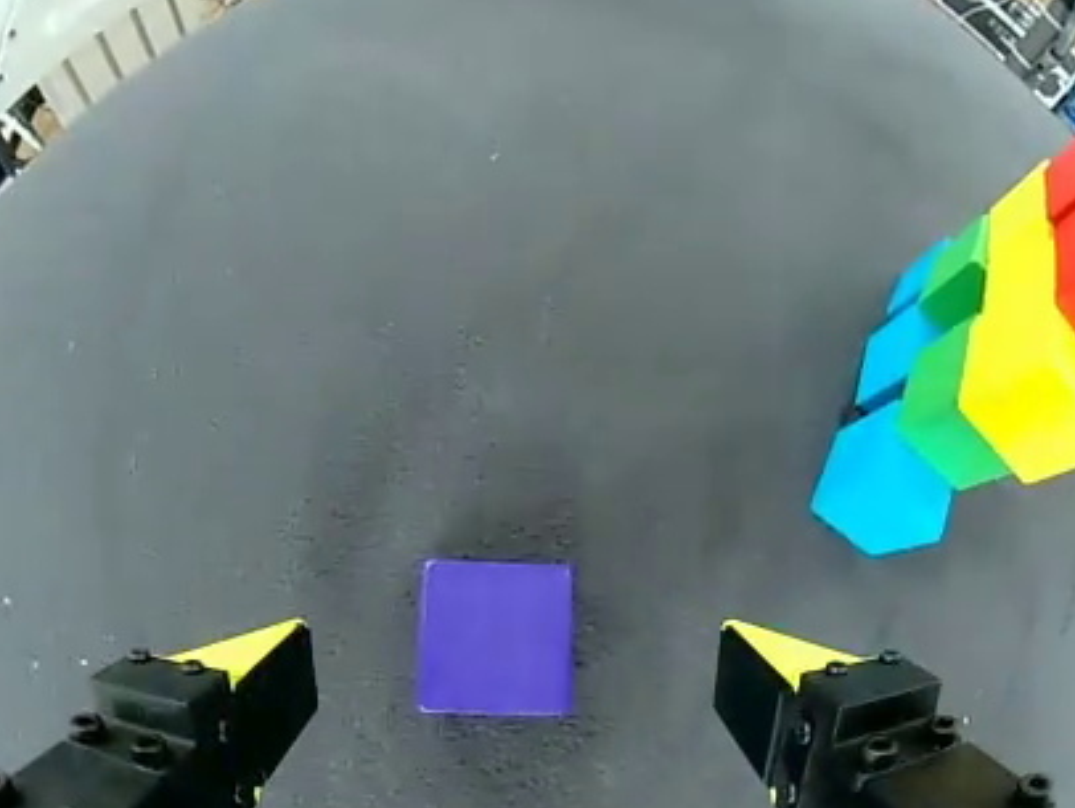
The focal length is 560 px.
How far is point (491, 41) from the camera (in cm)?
18.8
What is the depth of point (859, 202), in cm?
18.4
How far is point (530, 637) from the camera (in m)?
0.097
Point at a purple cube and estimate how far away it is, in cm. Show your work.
Pixel: (496, 637)
Endpoints: (419, 638), (573, 638)
Span in pixels = 573 - 419 = 154 px
Actual span ≈ 2.8 cm
Depth = focal length * actual span / span in pixels = 560 * 2.8 / 154 = 10.2 cm
